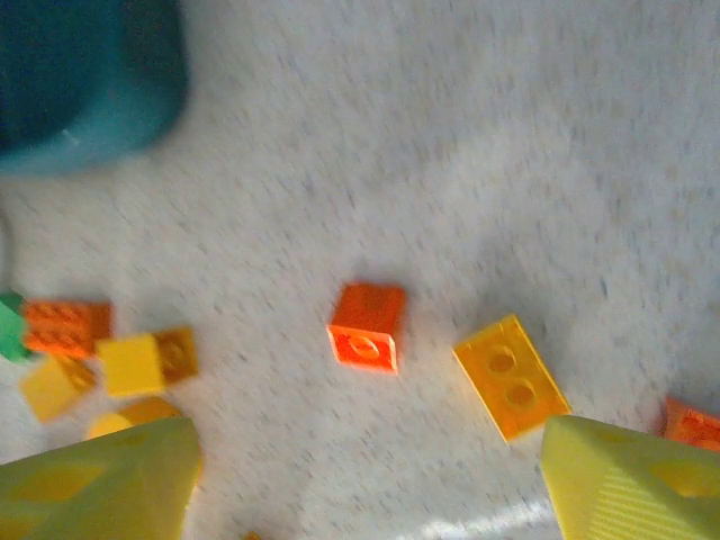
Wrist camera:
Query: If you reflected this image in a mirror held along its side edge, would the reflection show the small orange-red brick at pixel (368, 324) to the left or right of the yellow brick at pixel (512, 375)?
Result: right
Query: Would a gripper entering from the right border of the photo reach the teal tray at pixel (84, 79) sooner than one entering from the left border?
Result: no
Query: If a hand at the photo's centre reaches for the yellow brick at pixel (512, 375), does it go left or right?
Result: right
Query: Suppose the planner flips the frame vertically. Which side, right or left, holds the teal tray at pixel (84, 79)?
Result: left
